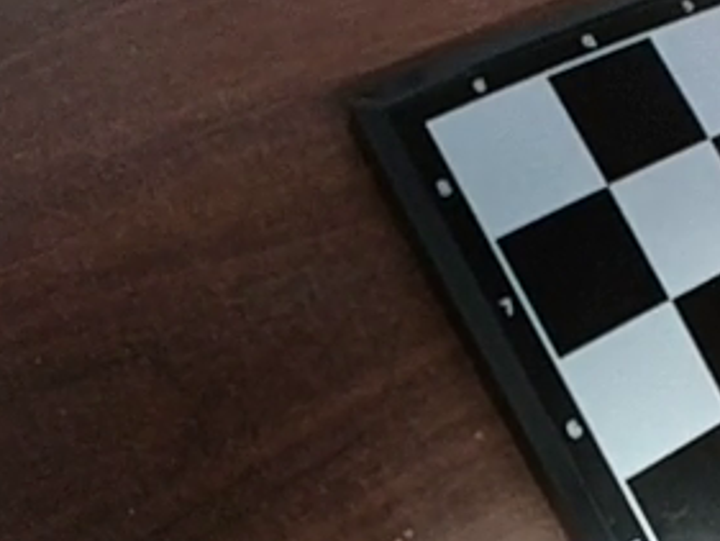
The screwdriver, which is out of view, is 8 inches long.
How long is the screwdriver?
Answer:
8 inches
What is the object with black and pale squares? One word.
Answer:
Chessboard
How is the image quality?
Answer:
The photo is somewhat dim and slightly blurry.
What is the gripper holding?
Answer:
Nothing visible
how far is it the spot at pixel (90, 380) to the spot at pixel (172, 152)
Answer:
Roughly 6.0cm.
The spot at pixel (267, 170) is how far from the camera?
Answer:
Roughly 21.9cm.
Estimate the camera's range to the spot at pixel (90, 380).
Answer:
Roughly 20.7cm.
